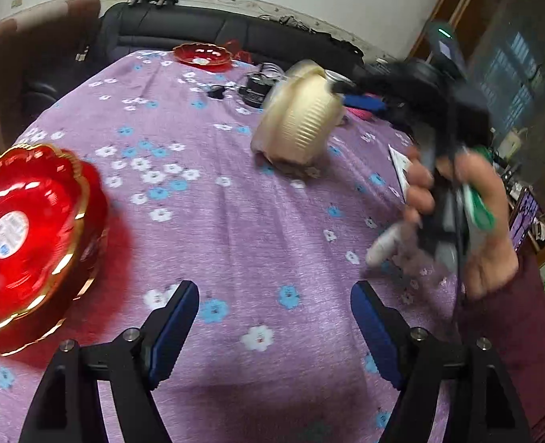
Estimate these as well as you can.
How far from the camera would you say pixel 74,229 is?
1: 119 mm 2: 56 mm 3: 174 mm 4: 81 mm
1
Would you say pixel 330,263 or pixel 436,40 is farther from the camera?
1: pixel 330,263 2: pixel 436,40
1
Tell me: pixel 336,376 or pixel 304,98, which is nearer the camera?
1: pixel 336,376 2: pixel 304,98
1
In this picture, how far from the camera is pixel 260,244?
1: 536 mm 2: 249 mm 3: 1156 mm
2
Give an estimate of the distance between pixel 304,98 and pixel 260,244.
1: 88 mm 2: 45 mm 3: 171 mm
3
From the camera, how far is pixel 274,416?
1: 383 mm 2: 146 mm 3: 90 mm 4: 236 mm
2
